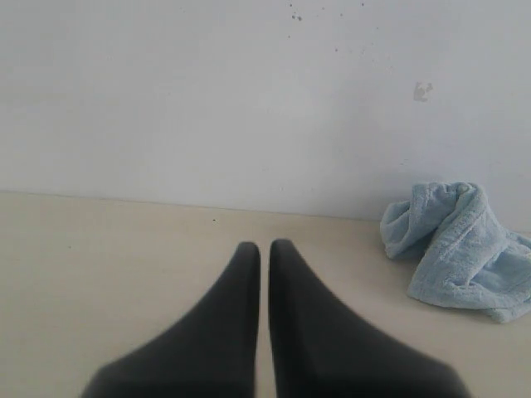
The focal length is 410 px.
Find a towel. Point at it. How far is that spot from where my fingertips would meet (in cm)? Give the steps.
Where the fingertips would meet: pixel (269, 289), depth: about 12.0 cm
Towel: pixel (474, 265), depth: about 48.1 cm
Forward = object depth - fingertip depth = 48.1 - 12.0 = 36.1 cm
Right of the fingertips: about 24.4 cm
Down from the fingertips: about 6.8 cm
Distance = sqrt(forward^2 + right^2 + down^2) = sqrt(36.1^2 + 24.4^2 + 6.8^2) = 44.1 cm
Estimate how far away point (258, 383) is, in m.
0.365
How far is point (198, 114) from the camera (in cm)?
64.2
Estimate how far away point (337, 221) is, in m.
0.703
